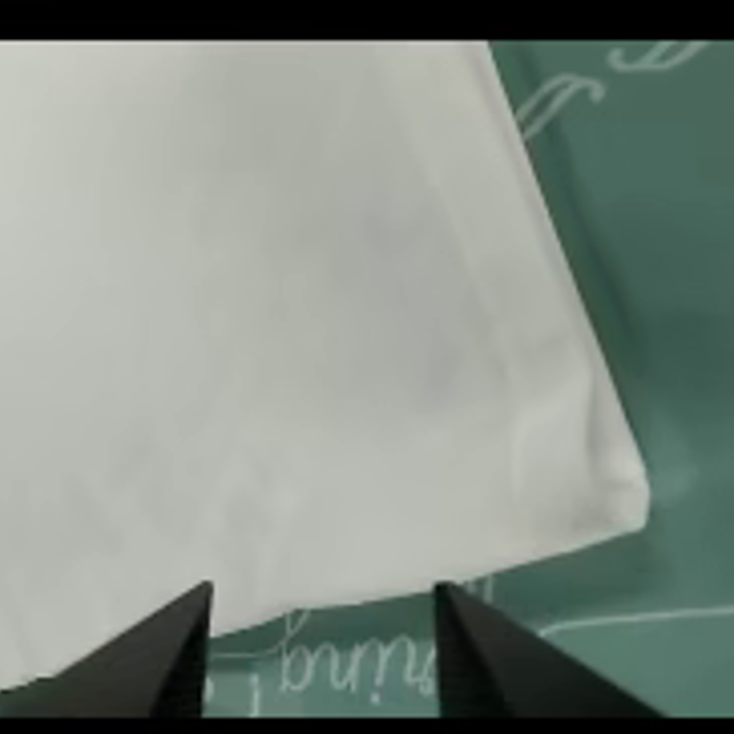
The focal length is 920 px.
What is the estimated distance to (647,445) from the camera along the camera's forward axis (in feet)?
0.700

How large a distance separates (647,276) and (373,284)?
0.240 feet

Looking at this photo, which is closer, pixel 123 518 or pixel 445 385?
pixel 445 385

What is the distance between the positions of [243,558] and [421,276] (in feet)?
0.387

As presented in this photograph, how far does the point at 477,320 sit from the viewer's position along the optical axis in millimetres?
233

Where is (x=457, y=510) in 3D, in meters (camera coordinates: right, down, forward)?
(0.024, 0.038, 0.246)

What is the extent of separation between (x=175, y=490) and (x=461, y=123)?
160 millimetres

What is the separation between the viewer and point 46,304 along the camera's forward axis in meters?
0.334

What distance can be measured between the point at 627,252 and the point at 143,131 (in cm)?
15.8

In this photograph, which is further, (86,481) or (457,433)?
(86,481)

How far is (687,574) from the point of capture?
21.3cm

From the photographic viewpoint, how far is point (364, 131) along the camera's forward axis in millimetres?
241

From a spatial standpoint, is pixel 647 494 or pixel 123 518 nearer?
pixel 647 494

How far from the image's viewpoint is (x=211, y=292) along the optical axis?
0.284 m

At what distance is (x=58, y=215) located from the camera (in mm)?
320

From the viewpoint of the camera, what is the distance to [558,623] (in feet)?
0.770

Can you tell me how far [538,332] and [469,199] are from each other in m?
0.036

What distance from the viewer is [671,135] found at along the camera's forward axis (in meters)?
0.196

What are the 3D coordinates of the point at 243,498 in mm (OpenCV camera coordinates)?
(-40, 42, 294)

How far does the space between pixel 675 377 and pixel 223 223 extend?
138mm

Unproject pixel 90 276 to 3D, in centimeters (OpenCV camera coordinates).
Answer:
(-9.5, -3.1, 31.7)
